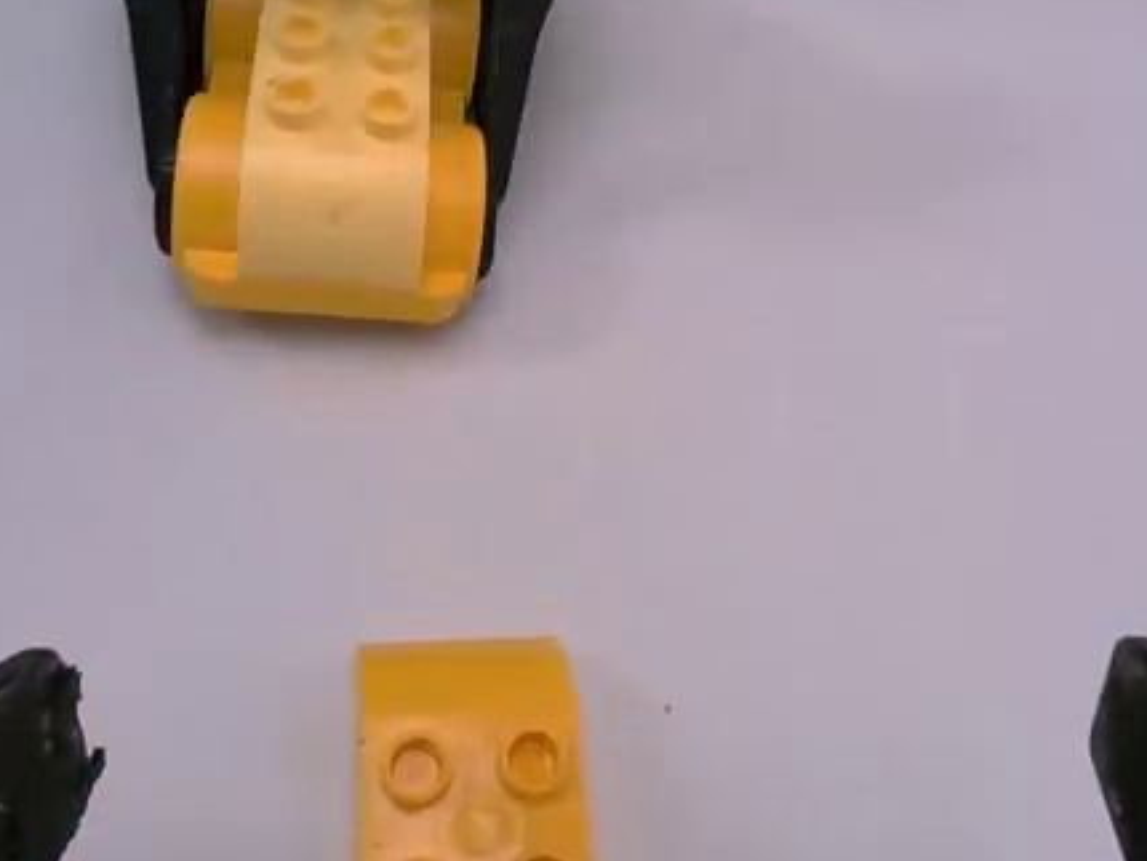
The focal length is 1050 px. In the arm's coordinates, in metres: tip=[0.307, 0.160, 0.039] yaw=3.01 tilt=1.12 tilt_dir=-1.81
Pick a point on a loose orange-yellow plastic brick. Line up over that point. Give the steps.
Loose orange-yellow plastic brick: pixel (476, 790)
Going straight down, the gripper lands at: (504, 839)
Gap right in the picture ≈ -0.004 m
Gap up in the picture ≈ 0.006 m
Picture right, in the arm's axes = (cos(yaw), sin(yaw)) = (cos(3.01), sin(3.01)) = (-0.991, 0.131)
Picture up, in the arm's axes = (-sin(yaw), cos(yaw)) = (-0.131, -0.991)
Move = gap right × picture right + gap up × picture up = -0.004 × (-0.991, 0.131) + 0.006 × (-0.131, -0.991) = (0.003, -0.006) m
Target = tip + move = (0.307, 0.160) + (0.003, -0.006) = (0.310, 0.154) m
Length of the move = √(0.003² + (-0.006)²) = 0.007 m
Lined up already (within 0.02 m)? 0.007 < 0.02, so yes
